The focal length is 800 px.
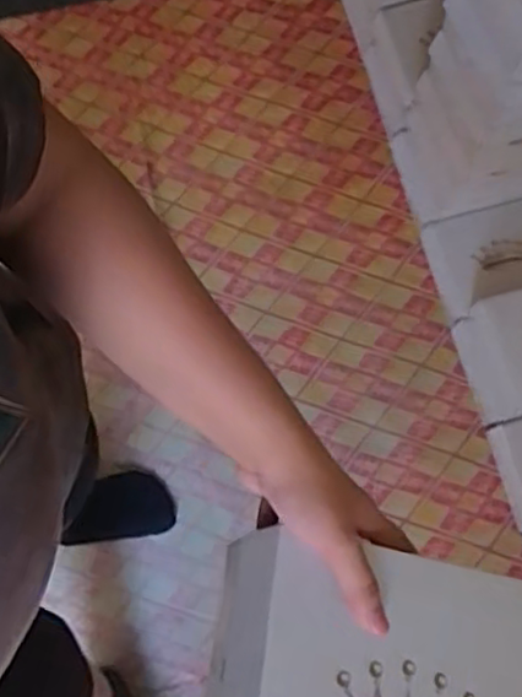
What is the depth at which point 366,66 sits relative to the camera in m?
1.422

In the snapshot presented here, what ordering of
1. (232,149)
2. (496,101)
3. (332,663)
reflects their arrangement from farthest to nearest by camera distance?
(232,149), (496,101), (332,663)

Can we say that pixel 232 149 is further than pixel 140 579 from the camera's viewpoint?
Yes

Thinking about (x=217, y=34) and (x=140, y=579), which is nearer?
(x=140, y=579)

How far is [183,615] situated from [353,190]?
0.747 meters

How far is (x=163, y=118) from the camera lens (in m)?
1.412

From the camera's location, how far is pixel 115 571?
4.064ft

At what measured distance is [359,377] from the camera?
1317 millimetres

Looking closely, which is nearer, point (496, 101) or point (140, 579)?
point (496, 101)

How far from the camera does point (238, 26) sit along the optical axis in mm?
1459

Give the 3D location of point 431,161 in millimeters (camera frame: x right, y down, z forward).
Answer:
(263, -290, 1223)

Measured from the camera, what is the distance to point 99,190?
411 millimetres

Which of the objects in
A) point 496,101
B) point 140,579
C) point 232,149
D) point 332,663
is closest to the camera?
point 332,663

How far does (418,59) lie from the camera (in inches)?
49.04

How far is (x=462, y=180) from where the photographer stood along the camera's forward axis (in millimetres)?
1163

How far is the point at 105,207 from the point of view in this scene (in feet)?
1.355

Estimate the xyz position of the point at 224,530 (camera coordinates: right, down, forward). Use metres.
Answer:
(-0.056, 0.280, 1.262)

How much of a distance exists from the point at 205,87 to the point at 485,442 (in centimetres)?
78.5

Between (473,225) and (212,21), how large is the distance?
617 mm

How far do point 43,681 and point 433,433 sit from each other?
2.467 feet

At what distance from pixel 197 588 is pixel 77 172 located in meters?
0.955

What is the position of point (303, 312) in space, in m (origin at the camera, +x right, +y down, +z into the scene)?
(0.070, -0.062, 1.332)

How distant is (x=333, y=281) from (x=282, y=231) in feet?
0.405
